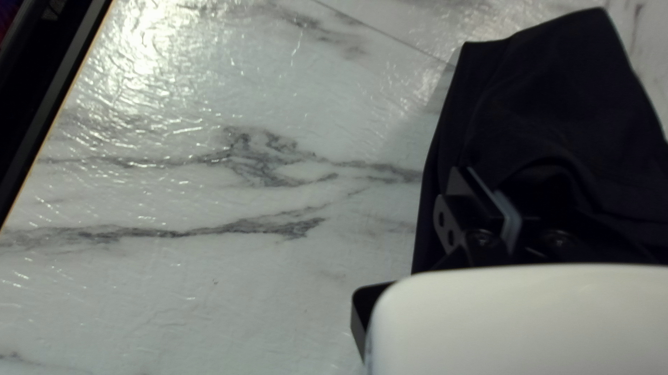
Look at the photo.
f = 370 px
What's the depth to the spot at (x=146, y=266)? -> It's 8.2 in away.
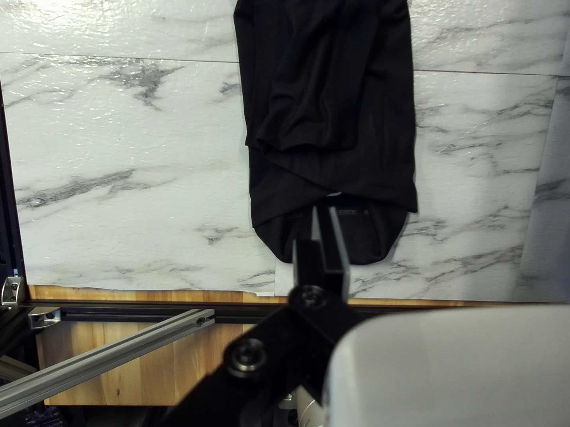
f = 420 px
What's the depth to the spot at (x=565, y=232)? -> It's 20.6 in away.
